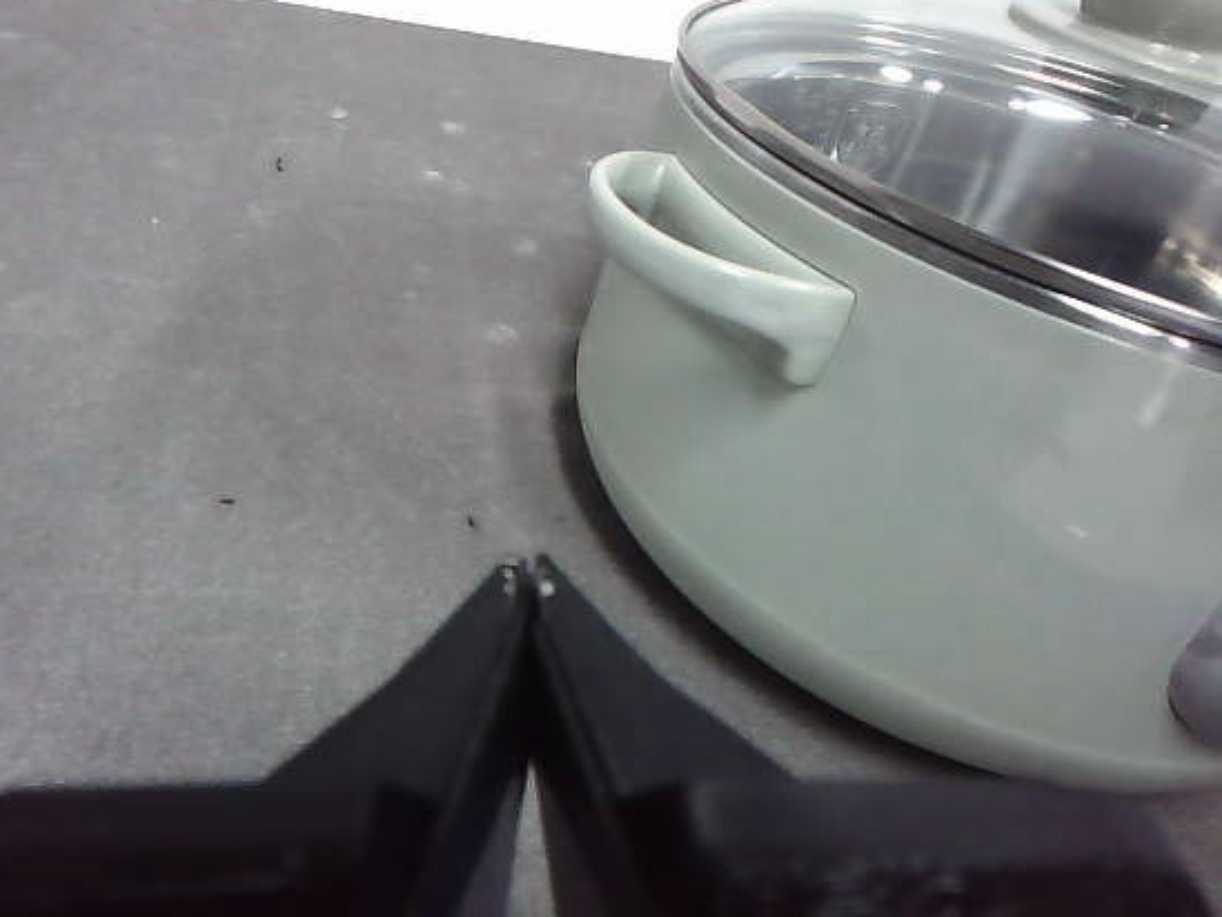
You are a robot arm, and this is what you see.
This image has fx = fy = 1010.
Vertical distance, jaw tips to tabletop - 11 cm
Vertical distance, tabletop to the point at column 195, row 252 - 0 cm
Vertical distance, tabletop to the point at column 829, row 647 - 3 cm
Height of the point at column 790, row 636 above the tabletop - 3 cm
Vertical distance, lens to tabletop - 21 cm
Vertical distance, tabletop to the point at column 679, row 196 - 12 cm
